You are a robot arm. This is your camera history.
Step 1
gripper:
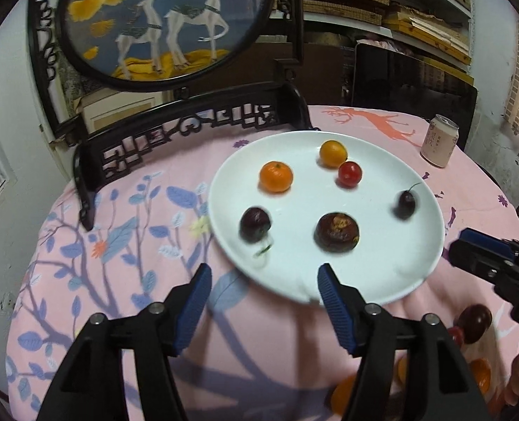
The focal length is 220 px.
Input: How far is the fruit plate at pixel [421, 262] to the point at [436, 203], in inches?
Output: 3.4 inches
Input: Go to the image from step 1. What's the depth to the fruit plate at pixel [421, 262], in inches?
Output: 5.9 inches
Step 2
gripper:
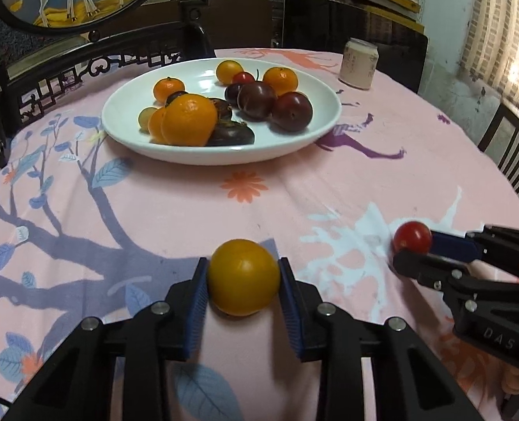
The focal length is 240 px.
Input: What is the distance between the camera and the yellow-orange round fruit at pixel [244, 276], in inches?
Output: 4.0 inches
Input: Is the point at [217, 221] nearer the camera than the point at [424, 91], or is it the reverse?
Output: the point at [217, 221]
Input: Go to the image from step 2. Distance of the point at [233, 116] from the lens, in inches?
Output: 9.3 inches
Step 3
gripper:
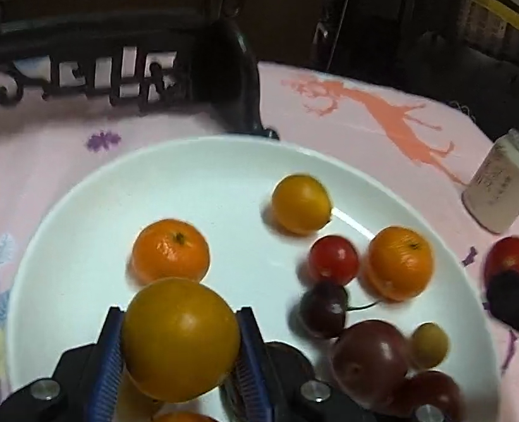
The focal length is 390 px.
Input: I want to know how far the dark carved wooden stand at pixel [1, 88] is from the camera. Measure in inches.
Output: 8.1 inches
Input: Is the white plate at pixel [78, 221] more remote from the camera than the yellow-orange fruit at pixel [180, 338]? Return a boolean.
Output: true
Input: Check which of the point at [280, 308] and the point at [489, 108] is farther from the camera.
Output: the point at [489, 108]
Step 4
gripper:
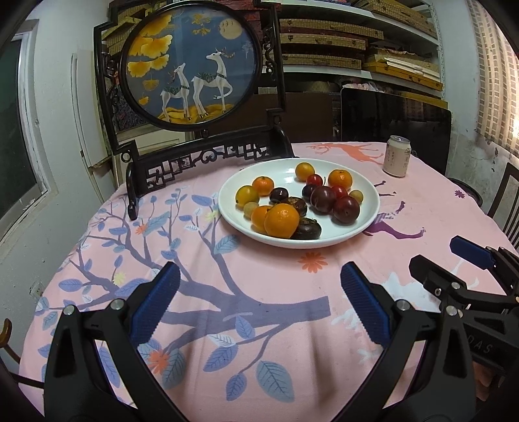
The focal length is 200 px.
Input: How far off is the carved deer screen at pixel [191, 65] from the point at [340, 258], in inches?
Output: 16.9 inches
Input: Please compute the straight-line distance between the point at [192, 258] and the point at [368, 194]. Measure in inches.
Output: 11.2 inches
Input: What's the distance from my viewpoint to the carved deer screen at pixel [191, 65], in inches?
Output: 12.2 inches
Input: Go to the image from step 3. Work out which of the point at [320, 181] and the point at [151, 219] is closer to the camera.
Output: the point at [151, 219]
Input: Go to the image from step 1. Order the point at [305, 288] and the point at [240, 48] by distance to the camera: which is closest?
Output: the point at [305, 288]
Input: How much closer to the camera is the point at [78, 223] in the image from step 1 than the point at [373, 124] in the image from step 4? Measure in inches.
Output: 29.4 inches
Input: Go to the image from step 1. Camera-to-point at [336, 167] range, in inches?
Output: 10.7 inches
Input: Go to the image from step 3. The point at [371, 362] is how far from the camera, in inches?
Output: 6.3 inches
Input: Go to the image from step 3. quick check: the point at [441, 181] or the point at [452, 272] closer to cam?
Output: the point at [452, 272]
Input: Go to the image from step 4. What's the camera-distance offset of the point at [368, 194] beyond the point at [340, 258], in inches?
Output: 2.7 inches
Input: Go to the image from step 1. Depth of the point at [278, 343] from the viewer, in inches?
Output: 5.4 inches
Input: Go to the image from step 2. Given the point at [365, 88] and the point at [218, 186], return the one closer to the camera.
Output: the point at [218, 186]
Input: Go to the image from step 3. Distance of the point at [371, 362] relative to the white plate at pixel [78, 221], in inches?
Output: 6.1 inches
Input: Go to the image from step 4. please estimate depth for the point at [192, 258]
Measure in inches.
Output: 9.5 inches
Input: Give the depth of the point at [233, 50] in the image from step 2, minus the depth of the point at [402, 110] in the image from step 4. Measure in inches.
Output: -18.0 inches
